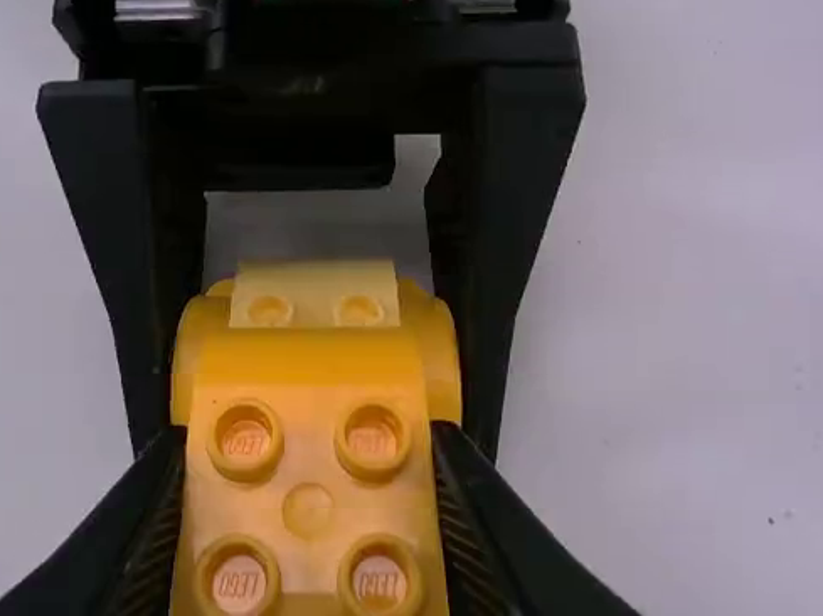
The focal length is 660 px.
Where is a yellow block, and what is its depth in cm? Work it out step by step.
Location: (317, 367)
Edges: (189, 439), (430, 439)
Size in pixels = 430 - 189 = 241 px
Real size: about 3.3 cm
Distance = focal length * real size / size in pixels = 660 * 3.3 / 241 = 9.0 cm
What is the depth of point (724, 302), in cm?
16.8
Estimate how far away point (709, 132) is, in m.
0.208
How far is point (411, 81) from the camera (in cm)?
12.3
